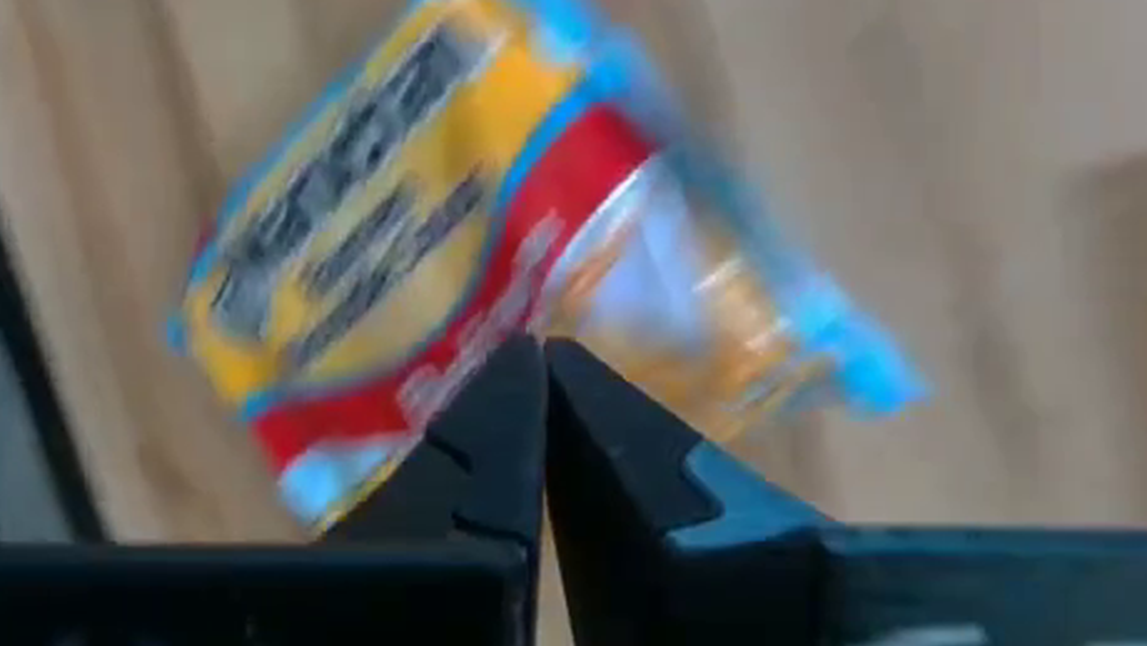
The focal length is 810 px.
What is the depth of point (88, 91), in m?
0.237
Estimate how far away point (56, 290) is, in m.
0.259
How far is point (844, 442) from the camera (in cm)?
17.2
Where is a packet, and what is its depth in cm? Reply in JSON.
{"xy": [492, 198], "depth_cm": 15.6}
